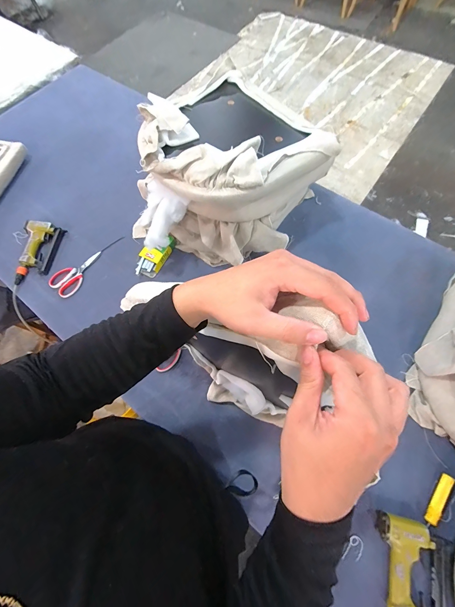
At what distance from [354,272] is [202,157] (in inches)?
23.20

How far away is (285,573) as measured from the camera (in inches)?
8.96

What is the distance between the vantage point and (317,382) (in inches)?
9.50

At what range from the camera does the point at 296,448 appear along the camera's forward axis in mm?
226

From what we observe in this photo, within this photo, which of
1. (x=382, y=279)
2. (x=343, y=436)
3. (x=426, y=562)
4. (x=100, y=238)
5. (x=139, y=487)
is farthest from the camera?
(x=100, y=238)

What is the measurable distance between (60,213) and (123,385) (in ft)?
3.32

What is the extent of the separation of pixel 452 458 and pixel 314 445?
0.70 metres

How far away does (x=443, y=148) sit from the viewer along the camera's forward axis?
209.7 cm

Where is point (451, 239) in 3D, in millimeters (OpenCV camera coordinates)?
(1489, -425, 1803)

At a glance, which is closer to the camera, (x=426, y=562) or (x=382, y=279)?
(x=426, y=562)

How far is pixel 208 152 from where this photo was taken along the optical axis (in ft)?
2.12

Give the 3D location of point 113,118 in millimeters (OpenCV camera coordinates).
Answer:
(-523, -854, 1247)

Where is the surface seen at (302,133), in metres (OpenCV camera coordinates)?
(0.208, -0.469, 0.746)

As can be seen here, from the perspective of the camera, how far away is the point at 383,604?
1.823 feet

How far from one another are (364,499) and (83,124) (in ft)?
5.91

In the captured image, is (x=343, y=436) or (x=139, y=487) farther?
(x=139, y=487)

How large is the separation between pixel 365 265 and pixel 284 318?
2.563 feet

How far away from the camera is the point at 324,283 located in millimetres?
238

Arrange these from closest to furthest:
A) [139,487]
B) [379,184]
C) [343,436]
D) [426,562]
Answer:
[343,436] → [139,487] → [426,562] → [379,184]

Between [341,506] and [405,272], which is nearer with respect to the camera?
[341,506]

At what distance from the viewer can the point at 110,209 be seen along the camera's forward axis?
108.7 centimetres

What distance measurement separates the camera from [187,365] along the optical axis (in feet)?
2.61

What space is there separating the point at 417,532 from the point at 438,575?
0.286 ft
